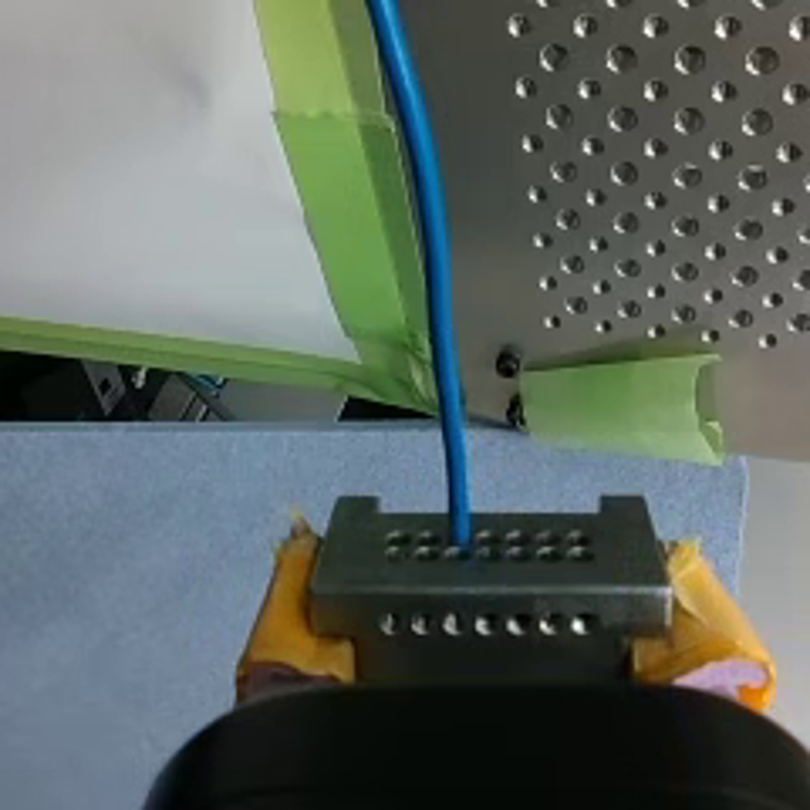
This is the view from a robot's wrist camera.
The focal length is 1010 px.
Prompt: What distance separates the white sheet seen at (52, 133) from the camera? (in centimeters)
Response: 40 centimeters

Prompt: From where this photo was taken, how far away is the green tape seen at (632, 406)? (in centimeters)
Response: 40 centimeters

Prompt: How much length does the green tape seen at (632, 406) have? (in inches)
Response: 3 inches

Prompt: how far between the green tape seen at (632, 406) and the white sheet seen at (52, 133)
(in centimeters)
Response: 25 centimeters

